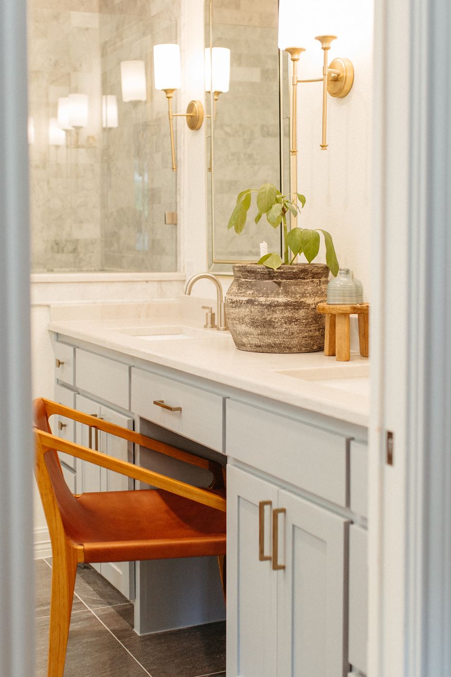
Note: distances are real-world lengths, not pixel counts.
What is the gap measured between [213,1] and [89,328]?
131 cm

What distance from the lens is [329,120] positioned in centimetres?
239

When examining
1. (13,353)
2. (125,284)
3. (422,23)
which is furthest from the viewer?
(125,284)

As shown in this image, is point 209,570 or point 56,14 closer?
point 209,570

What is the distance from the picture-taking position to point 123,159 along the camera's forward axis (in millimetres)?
3577

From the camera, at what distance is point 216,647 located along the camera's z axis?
2394 mm

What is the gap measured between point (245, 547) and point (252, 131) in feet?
4.90

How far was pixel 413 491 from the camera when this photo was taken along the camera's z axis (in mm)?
1051

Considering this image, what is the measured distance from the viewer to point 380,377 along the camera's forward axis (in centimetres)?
109

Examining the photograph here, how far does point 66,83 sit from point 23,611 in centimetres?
315

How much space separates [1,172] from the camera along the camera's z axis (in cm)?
73

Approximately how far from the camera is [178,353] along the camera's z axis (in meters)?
2.25

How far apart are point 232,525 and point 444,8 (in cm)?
127

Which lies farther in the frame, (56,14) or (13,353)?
(56,14)

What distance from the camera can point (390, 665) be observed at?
3.62 ft

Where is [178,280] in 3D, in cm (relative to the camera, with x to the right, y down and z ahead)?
(-20, -24, 344)

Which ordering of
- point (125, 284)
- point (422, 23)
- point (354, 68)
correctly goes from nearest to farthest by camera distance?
point (422, 23) < point (354, 68) < point (125, 284)

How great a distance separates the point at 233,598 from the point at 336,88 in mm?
1395

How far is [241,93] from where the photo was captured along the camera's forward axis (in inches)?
112

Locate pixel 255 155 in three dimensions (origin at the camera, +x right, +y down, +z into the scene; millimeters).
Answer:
(104, -629, 2799)

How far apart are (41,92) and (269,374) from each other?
7.28 ft

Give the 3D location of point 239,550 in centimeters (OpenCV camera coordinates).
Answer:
(3, 48, 190)

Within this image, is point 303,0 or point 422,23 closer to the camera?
point 422,23
